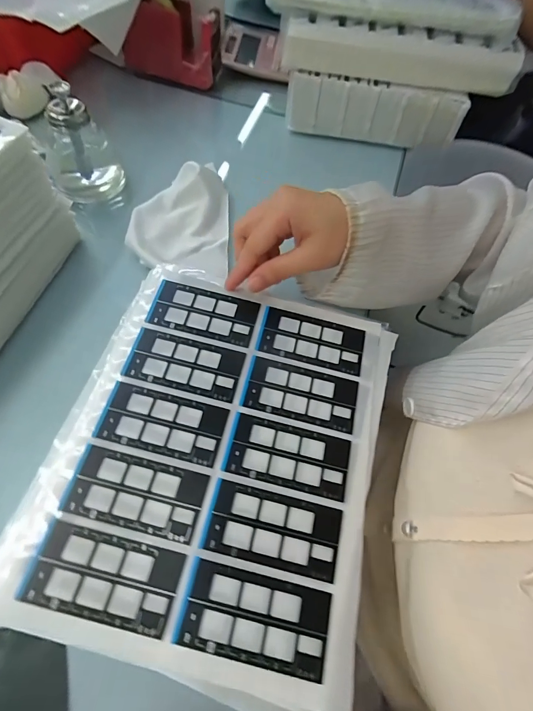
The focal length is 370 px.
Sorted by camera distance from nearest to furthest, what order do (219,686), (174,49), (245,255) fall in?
(219,686) < (245,255) < (174,49)

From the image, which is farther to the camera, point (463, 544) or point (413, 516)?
point (413, 516)

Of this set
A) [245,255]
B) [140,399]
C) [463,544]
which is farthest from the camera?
[245,255]

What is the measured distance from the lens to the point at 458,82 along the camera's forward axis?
461 millimetres

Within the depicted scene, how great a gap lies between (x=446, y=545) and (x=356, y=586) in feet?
0.219

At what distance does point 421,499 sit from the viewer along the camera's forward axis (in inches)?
10.98

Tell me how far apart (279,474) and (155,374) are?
12.2cm

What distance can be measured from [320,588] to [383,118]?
1.732 feet

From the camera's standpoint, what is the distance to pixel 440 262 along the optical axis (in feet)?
1.091

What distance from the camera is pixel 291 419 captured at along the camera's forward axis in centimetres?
28.2

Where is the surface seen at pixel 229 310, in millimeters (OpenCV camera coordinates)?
(-33, -38, 322)

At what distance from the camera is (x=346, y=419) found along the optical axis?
11.32 inches

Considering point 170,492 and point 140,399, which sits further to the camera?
point 140,399

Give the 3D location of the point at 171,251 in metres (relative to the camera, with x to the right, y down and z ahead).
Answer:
(-0.101, -0.110, 0.395)

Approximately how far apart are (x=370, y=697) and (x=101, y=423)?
1.127 ft

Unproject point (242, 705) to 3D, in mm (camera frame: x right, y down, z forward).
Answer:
(-14, 197, 199)

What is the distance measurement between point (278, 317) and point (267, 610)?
0.217m

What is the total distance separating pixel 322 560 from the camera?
0.781ft

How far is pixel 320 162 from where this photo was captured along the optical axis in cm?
56.1

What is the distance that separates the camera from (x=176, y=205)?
15.72 inches

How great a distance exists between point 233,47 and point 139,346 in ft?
1.879

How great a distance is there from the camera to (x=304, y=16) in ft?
1.388

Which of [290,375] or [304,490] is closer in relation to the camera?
[304,490]
